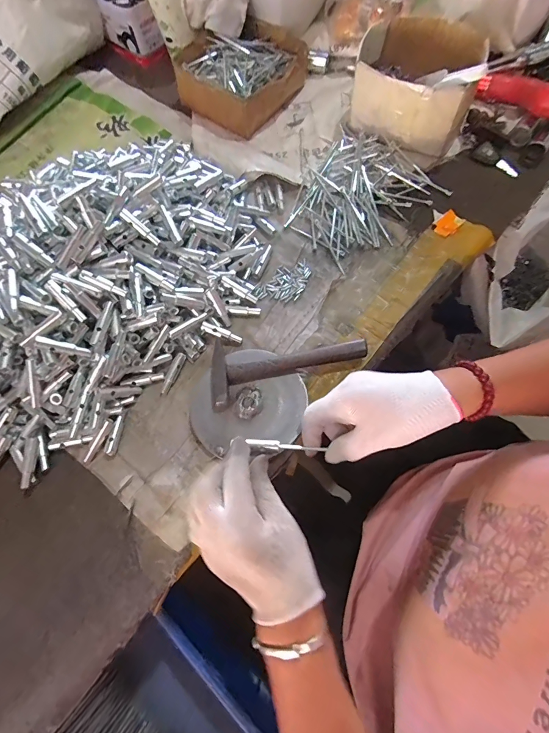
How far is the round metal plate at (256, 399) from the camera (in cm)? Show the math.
Opposite edges: (189, 403), (308, 403)
Real span parallel to the image plane ≈ 13.1 cm
Span in pixels = 308 - 189 = 119 px
Focal length ≈ 360 px
Distance = focal length · real span / span in pixels = 360 · 13.1 / 119 = 39.6 cm
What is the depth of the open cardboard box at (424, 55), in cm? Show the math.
Opposite edges: (443, 18), (401, 147)
Real span parallel to the image plane ≈ 19.1 cm
Span in pixels = √((443 - 401)² + (147 - 18)²) = 136 px
Distance = focal length · real span / span in pixels = 360 · 19.1 / 136 = 50.6 cm
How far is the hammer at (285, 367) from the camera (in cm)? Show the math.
Opposite edges: (212, 357), (366, 356)
Real span parallel to the image plane ≈ 17.4 cm
Span in pixels = √((366 - 212)² + (357 - 356)²) = 154 px
Distance = focal length · real span / span in pixels = 360 · 17.4 / 154 = 40.7 cm
